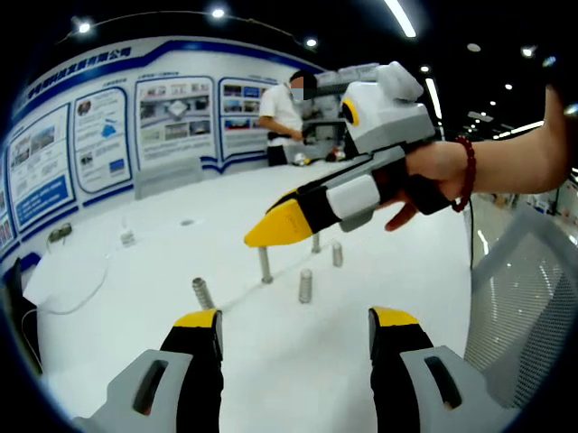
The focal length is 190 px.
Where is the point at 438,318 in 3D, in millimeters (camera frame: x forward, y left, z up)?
(161, -179, -120)

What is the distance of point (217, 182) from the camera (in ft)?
3.080

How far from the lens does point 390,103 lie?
115mm

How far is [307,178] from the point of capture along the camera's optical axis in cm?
91.7

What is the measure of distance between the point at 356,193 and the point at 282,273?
190 millimetres

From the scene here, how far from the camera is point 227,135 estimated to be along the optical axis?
2.108 metres

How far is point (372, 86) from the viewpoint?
118mm

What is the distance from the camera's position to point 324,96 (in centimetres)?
273.8

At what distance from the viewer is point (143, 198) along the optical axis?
0.777 m

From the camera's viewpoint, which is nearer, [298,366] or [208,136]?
[298,366]

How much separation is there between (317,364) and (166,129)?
7.423ft

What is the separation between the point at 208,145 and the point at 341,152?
150.5 centimetres

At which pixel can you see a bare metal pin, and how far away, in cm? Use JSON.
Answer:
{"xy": [264, 263], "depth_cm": 24.3}

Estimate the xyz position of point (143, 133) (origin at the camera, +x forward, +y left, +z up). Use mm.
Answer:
(1374, 1541, 899)

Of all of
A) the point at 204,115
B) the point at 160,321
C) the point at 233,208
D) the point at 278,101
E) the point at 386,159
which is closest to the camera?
the point at 386,159

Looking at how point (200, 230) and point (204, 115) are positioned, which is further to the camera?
point (204, 115)

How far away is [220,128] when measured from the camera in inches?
79.40

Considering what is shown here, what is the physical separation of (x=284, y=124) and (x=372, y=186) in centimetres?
152.9
